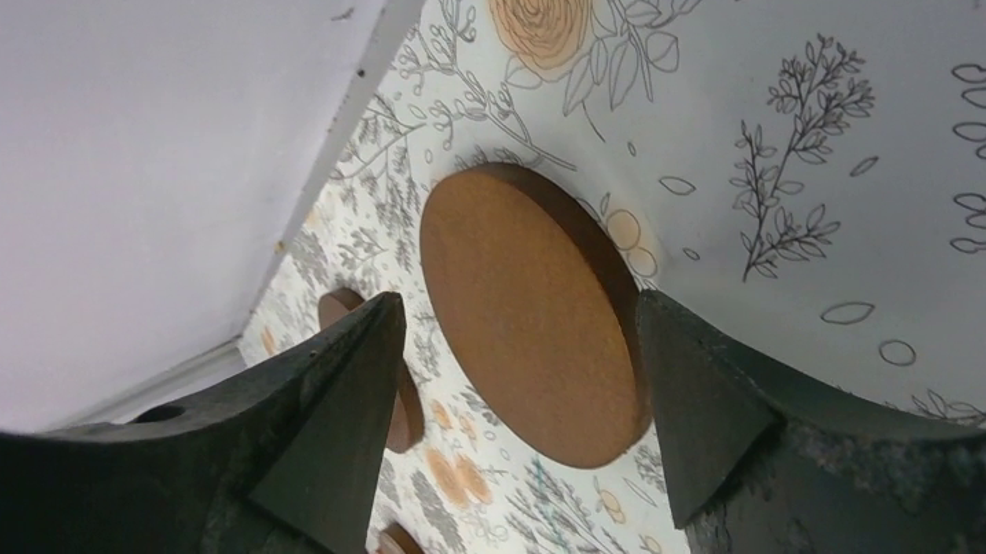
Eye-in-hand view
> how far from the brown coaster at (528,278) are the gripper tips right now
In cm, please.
3.5 cm
